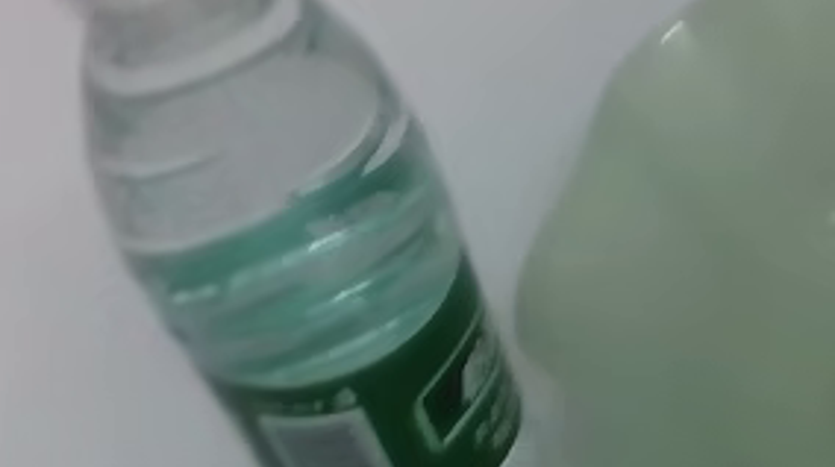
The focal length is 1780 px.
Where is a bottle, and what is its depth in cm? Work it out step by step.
Position in the image: (269, 183)
Opposite edges: (143, 283), (403, 112)
Size in the image = √((403 - 143)² + (283 - 112)²) = 311 px
Actual size ≈ 5.6 cm
Distance from the camera = focal length × actual size / size in the image = 1780 × 5.6 / 311 = 32.1 cm
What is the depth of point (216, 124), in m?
0.296
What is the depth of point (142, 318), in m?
0.457
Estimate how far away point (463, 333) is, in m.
0.348
